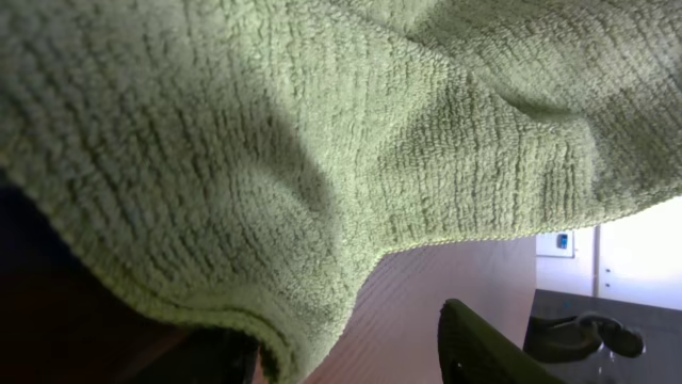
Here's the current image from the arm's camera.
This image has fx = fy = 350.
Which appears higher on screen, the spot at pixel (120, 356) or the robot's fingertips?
the robot's fingertips
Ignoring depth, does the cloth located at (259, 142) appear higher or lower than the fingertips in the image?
higher
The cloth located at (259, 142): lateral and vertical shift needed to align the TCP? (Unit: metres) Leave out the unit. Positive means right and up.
-0.022, 0.043
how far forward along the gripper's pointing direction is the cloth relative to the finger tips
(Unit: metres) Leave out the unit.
0.019
